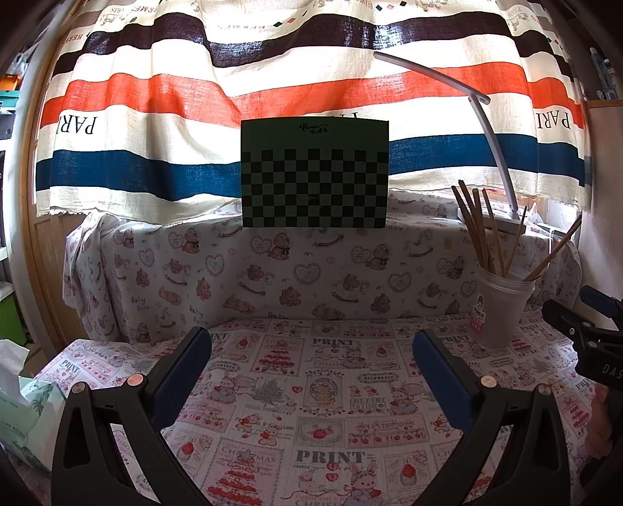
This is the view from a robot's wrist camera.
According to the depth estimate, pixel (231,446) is 142 mm from the camera.
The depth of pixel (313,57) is 260 mm.
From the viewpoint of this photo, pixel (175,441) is 134 mm away.
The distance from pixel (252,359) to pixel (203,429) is 112 mm.
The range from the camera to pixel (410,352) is 261 mm.
